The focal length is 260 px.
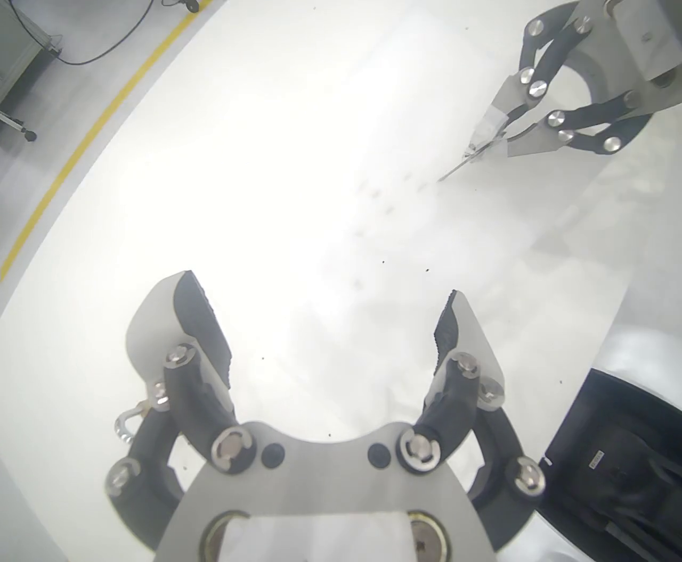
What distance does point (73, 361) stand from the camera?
0.914 feet

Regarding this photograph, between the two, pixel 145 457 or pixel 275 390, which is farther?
pixel 275 390

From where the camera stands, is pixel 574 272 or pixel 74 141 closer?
pixel 574 272

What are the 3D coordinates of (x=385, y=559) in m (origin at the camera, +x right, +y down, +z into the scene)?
(0.011, 0.054, 0.046)

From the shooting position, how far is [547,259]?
0.698ft

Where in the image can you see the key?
(470, 153)

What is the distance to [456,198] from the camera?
0.23 meters

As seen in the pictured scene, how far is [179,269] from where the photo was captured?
27.5 cm

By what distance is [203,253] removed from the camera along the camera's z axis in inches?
10.76

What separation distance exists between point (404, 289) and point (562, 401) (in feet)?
0.51

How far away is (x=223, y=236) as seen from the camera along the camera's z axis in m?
0.27

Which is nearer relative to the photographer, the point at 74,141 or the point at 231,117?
the point at 231,117

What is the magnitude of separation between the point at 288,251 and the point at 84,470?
13.01 inches

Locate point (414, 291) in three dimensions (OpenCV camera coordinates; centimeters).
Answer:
(7.5, 1.0, 22.7)

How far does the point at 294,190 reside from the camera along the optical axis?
26.7cm

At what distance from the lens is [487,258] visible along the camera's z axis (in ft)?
0.73

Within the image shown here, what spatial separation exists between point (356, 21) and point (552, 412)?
465 millimetres

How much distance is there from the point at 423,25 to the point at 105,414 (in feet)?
1.87
